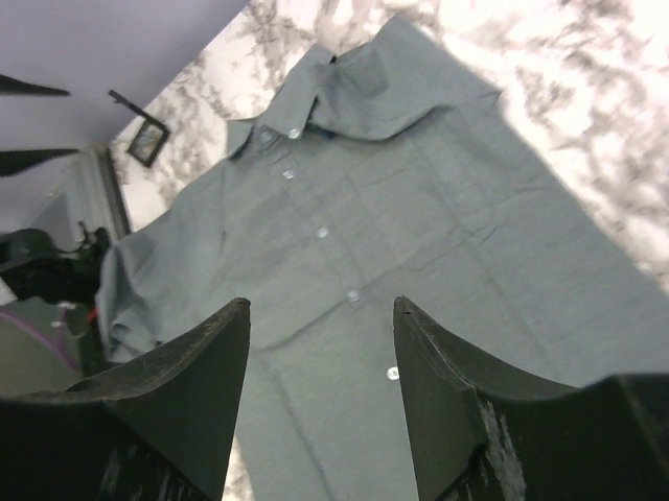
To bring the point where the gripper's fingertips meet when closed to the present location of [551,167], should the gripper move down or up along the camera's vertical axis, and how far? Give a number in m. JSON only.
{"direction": "up", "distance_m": 0.098}

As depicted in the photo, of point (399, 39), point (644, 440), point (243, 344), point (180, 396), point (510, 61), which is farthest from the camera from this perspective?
point (399, 39)

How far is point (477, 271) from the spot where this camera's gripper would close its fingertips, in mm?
267

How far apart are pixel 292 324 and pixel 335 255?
3.56 inches

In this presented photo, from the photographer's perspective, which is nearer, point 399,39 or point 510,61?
point 510,61

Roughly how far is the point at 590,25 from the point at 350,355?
0.396m

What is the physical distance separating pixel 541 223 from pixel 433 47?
0.728 ft

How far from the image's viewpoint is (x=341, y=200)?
18.35 inches

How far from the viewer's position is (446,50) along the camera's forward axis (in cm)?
45.5

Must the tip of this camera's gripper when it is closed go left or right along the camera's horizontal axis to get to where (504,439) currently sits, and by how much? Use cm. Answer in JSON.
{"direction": "right", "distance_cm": 2.8}

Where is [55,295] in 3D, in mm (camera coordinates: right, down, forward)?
(-387, 60, 558)

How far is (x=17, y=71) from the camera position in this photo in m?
0.607

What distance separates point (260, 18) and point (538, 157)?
469 mm

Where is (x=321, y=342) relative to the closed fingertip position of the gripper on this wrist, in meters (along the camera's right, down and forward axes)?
(-0.011, 0.076, 0.288)

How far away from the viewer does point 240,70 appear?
608 mm

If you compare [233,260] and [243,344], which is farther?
[233,260]

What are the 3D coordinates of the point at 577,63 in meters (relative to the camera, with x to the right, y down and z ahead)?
(0.229, -0.181, 0.386)

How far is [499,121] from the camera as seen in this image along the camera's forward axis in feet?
1.281

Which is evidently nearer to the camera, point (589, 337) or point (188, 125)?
point (589, 337)

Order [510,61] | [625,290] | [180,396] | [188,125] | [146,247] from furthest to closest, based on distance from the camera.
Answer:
[188,125], [146,247], [510,61], [625,290], [180,396]

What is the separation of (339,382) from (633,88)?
0.386m

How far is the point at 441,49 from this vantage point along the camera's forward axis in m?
0.431

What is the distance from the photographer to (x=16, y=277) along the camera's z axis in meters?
0.502

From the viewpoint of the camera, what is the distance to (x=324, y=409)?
16.50 inches

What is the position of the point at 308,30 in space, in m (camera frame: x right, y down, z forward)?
(-0.039, -0.306, 0.562)

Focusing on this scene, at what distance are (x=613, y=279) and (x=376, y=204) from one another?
22.7 centimetres

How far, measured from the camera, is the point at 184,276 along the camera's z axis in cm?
53.0
